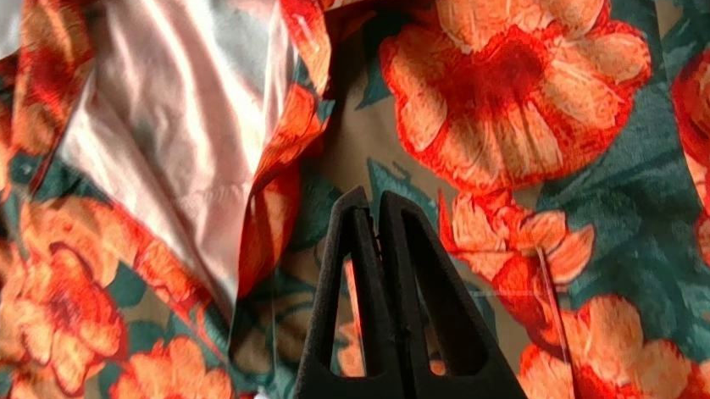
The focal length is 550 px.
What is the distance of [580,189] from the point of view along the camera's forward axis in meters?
0.218

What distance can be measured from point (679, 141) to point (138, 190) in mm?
254

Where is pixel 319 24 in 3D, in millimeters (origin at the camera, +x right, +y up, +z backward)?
(-15, 73, -233)

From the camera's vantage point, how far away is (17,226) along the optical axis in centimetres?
33.6

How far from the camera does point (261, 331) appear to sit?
27.1 centimetres

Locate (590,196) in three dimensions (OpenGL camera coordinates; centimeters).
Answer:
(9.2, 0.1, -21.7)

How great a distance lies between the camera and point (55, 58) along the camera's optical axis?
310mm

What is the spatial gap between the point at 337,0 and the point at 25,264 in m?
0.267

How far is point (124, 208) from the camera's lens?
0.299 m

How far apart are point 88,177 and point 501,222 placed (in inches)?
8.92

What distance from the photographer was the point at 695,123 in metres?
0.202

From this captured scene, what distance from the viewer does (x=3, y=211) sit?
0.343m

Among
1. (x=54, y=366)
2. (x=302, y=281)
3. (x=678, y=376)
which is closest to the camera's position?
(x=678, y=376)

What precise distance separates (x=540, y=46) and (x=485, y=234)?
0.080 metres

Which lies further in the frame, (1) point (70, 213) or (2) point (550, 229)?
(1) point (70, 213)

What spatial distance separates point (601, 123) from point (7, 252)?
0.359 m

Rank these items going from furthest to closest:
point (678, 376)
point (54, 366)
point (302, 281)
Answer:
point (54, 366), point (302, 281), point (678, 376)

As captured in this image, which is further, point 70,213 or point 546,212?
point 70,213

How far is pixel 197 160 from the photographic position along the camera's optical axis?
0.297m

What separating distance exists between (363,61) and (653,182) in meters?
0.129

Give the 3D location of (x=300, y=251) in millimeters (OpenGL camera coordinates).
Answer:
(-28, -26, -275)

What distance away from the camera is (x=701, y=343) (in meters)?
0.208
